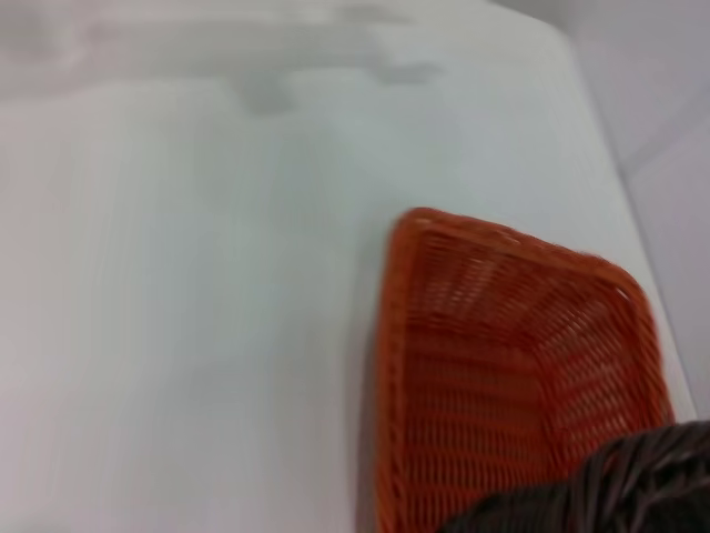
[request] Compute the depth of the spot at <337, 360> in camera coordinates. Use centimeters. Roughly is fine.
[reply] 43 centimeters.
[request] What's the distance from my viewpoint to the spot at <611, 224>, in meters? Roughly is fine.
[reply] 0.63 meters.
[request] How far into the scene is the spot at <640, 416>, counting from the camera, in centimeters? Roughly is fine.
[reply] 45 centimeters.
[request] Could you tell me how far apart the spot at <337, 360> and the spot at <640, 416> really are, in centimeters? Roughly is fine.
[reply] 20 centimeters.
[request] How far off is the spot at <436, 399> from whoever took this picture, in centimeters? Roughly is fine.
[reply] 45 centimeters.
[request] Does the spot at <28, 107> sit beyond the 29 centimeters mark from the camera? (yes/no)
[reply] Yes.
